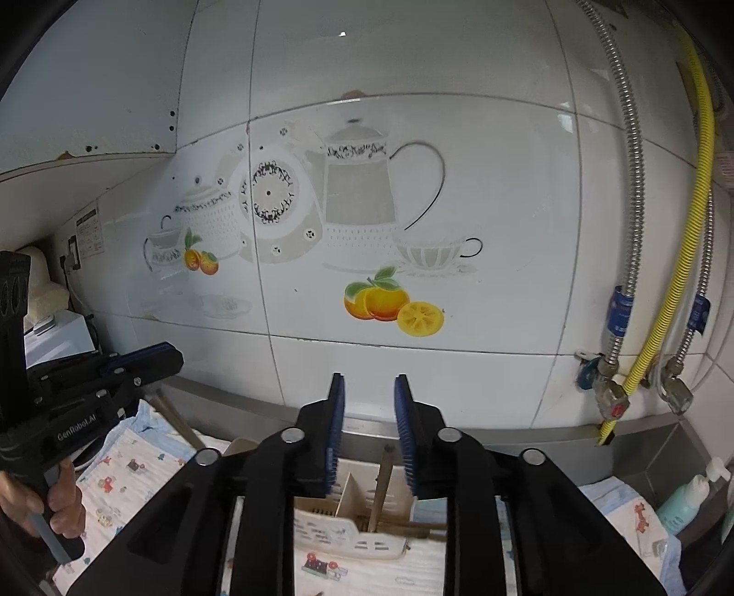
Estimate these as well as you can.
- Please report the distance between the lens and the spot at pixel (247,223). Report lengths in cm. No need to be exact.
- 28 cm
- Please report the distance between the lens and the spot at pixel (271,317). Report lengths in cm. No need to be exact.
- 32 cm
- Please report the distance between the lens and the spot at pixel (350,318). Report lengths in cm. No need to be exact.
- 29 cm
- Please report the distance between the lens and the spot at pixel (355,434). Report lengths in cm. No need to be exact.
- 32 cm
